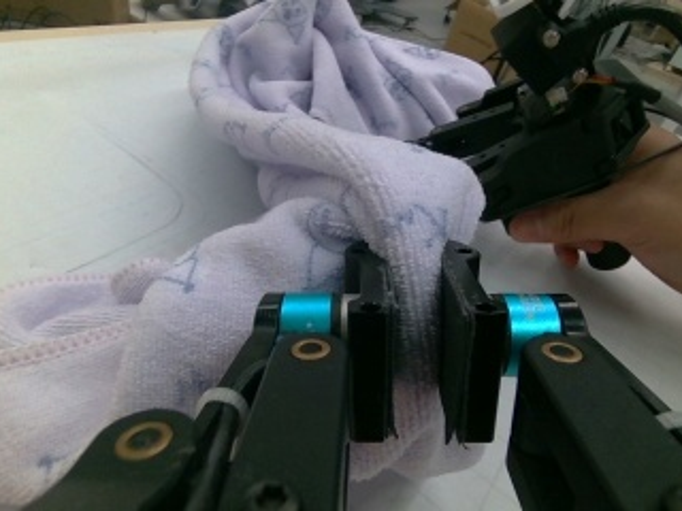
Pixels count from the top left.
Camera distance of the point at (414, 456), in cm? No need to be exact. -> 11 cm
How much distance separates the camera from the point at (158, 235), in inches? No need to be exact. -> 9 in
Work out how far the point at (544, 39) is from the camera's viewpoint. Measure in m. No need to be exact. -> 0.19 m
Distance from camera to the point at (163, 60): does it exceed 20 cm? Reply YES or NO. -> YES
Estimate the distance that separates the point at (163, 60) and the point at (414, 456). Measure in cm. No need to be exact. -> 37 cm
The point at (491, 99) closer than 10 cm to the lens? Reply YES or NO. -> NO
